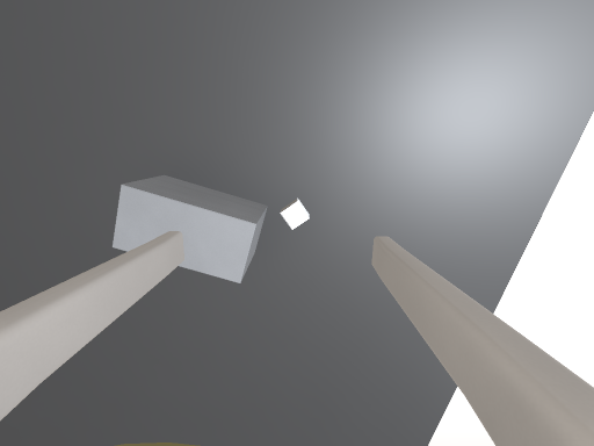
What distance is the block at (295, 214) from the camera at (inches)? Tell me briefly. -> The block at (295, 214) has a depth from the camera of 9.2 inches.
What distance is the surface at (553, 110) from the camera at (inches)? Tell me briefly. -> The surface at (553, 110) has a depth from the camera of 8.9 inches.
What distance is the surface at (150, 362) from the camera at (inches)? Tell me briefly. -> The surface at (150, 362) has a depth from the camera of 11.6 inches.
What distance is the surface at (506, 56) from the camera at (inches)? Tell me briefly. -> The surface at (506, 56) has a depth from the camera of 8.5 inches.
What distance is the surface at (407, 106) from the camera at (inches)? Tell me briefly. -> The surface at (407, 106) has a depth from the camera of 9.0 inches.
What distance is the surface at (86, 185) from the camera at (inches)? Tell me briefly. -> The surface at (86, 185) has a depth from the camera of 9.8 inches.
